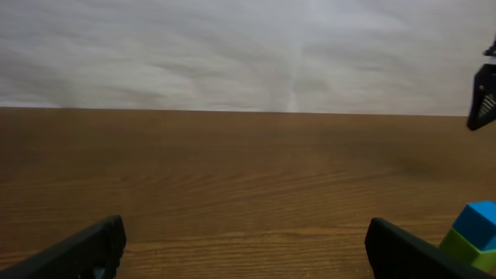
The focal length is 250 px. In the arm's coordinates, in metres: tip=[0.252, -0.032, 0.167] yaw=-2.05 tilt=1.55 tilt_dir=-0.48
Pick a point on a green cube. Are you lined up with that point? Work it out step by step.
Green cube: at (463, 249)
Going straight down, the gripper lands: below the image
Error right in the image: about 0.198 m
Error up in the image: about 0.093 m
Image right, in the arm's axes = (cos(yaw), sin(yaw)) = (cos(-2.05), sin(-2.05)) = (-0.461, -0.887)
Image up, in the arm's axes = (-sin(yaw), cos(yaw)) = (0.887, -0.461)
Move = error right * image right + error up * image up = 0.198 * (-0.461, -0.887) + 0.093 * (0.887, -0.461) = (-0.009, -0.218) m
Goal = tip + move = (0.252, -0.032) + (-0.009, -0.218) = (0.243, -0.250) m
Distance to move = sqrt((-0.009)^2 + (-0.218)^2) = 0.218 m
Lined up (within 0.02 m)? 0.218 >= 0.02, so no
